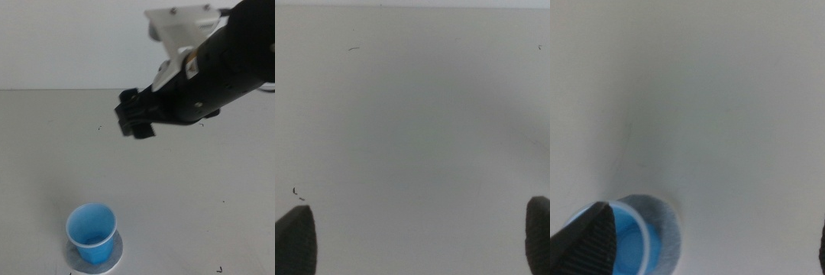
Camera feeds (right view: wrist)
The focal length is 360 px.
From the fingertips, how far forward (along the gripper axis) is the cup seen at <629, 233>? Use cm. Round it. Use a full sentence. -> Looking down the gripper's axis, the fingertips are behind the cup seen at <629, 233> by 17 centimetres.
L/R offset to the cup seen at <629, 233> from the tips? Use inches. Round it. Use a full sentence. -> The side offset from the fingertips to the cup seen at <629, 233> works out to 3 inches left.
